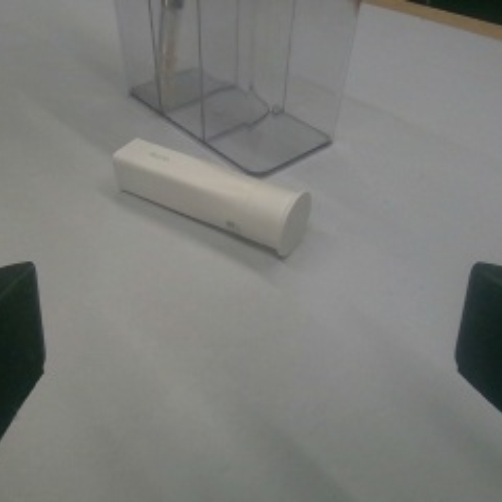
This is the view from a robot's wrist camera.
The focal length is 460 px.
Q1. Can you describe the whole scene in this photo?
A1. A white elongated object with one rounded end lies on a pale grey surface. Behind it stands a clear plastic container with dividers, holding something slim in one compartment. Dark gripper fingers show at the left and right edges.

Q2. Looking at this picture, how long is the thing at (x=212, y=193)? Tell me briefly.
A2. About 0.090 m, I think.

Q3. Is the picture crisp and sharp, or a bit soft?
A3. It is a bit soft, with fine details looking blurry.

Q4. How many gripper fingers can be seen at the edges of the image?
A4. Two

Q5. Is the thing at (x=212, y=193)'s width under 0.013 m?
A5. No.

